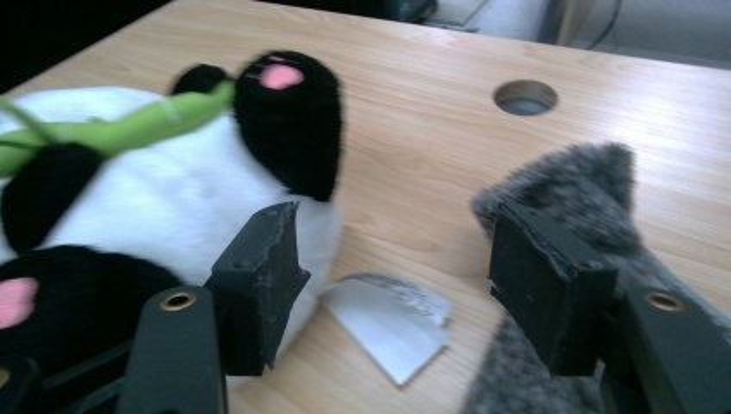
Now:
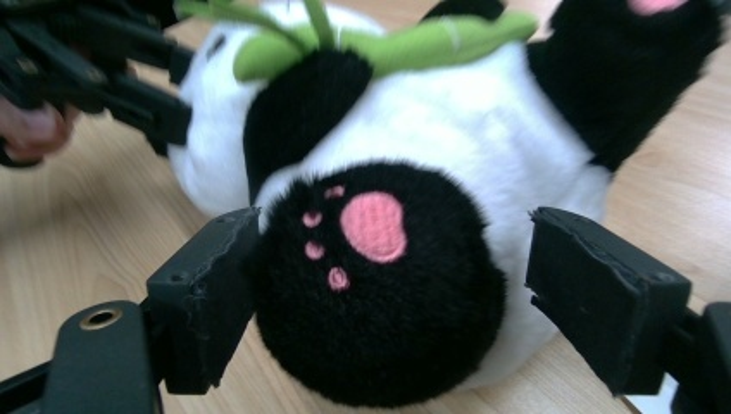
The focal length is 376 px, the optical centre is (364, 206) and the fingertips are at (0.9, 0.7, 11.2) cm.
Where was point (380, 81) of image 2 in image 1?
[109, 162]
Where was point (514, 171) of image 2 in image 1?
[205, 218]
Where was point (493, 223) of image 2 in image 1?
[185, 262]
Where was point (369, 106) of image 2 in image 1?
[98, 186]
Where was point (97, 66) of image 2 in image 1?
out of view
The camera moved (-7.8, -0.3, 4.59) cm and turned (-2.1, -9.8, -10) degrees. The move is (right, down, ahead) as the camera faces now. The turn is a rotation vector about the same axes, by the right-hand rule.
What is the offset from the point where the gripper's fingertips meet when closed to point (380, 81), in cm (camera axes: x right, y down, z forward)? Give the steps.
Same point in image 1: (109, 162)
Lens distortion: small
With the camera's turn undone = (109, 162) rotated by (2.1, 9.8, 10) degrees = (204, 118)
Shift in x = 204 - 380 = -176 px
Pixels from centre = 204 - 364 = -160 px
Depth = (focal length × move right - pixels from centre × move ahead) / shift = (376 × (-7.8) - (-160) × 4.59) / (-176) = (-2932.8 - (-734.4)) / (-176) = -2198.4 / (-176) = 12.5 cm
Right of the camera = (x - centre x) × depth / focal length = (380 - 364) × 12.5 / 376 = 0.5 cm
Down from the camera = (y - centre y) × depth / focal length = (81 - 206) × 12.5 / 376 = -4.2 cm
Offset = (right, down, depth) - fingertips = (0.5, -4.2, 12.5) - (0.9, 0.7, 11.2) = (-0.4, -4.9, 1.3) cm
Is that point where the fingertips would close? no
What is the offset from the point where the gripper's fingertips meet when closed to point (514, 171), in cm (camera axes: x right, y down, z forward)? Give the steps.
Same point in image 1: (205, 218)
Lens distortion: small
With the camera's turn undone = (205, 218) rotated by (2.1, 9.8, 10) degrees = (277, 183)
Shift in x = 277 - 514 = -237 px
Pixels from centre = 277 - 364 = -87 px
Depth = (focal length × move right - pixels from centre × move ahead) / shift = (376 × (-7.8) - (-87) × 4.59) / (-237) = (-2932.8 - (-399.33)) / (-237) = -2533.47 / (-237) = 10.7 cm
Right of the camera = (x - centre x) × depth / focal length = (514 - 364) × 10.7 / 376 = 4.3 cm
Down from the camera = (y - centre y) × depth / focal length = (171 - 206) × 10.7 / 376 = -1.0 cm
Offset = (right, down, depth) - fingertips = (4.3, -1.0, 10.7) - (0.9, 0.7, 11.2) = (3.4, -1.7, -0.5) cm
Is that point where the fingertips would close? maybe
